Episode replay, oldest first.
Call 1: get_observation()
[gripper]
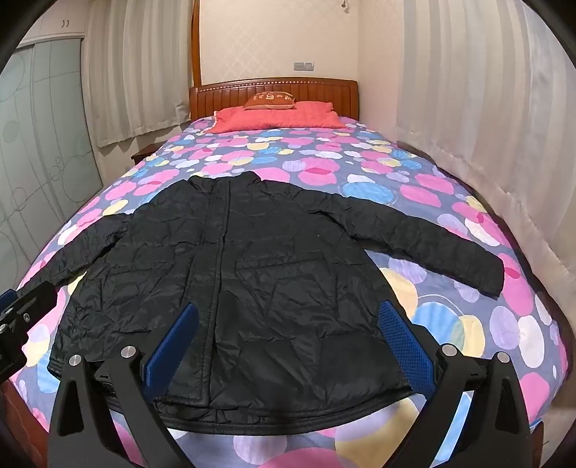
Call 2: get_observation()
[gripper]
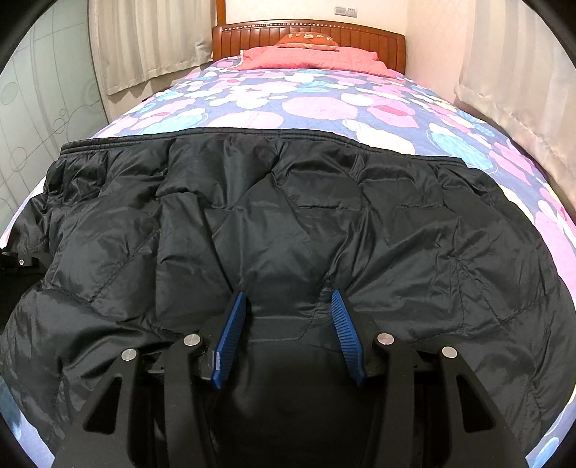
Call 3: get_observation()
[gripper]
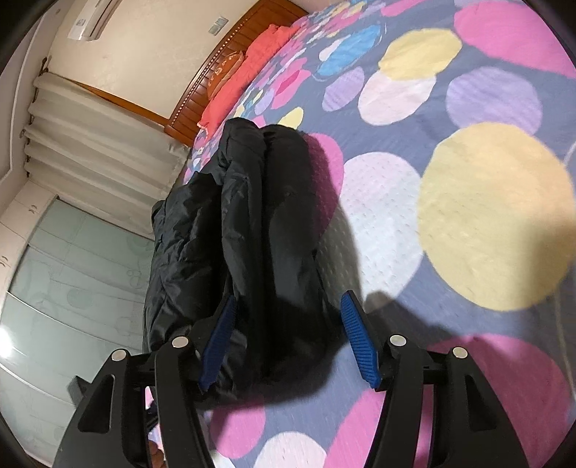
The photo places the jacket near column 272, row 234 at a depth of 5.4 inches.
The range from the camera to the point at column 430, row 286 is 3.7 inches.
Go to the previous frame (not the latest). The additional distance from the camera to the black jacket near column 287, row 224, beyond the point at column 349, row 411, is 2.1 inches.
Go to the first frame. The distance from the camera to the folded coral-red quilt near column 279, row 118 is 52.6 inches.
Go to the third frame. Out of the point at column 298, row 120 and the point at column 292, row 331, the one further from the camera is the point at column 298, row 120.
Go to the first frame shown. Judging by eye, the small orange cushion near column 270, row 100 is 52.9 inches from the camera.
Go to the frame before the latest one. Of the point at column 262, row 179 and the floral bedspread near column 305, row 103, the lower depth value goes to the point at column 262, row 179.
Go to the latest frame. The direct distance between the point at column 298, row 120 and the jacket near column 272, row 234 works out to 8.9 inches.
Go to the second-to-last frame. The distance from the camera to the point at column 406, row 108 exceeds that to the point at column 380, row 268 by 12.9 inches.
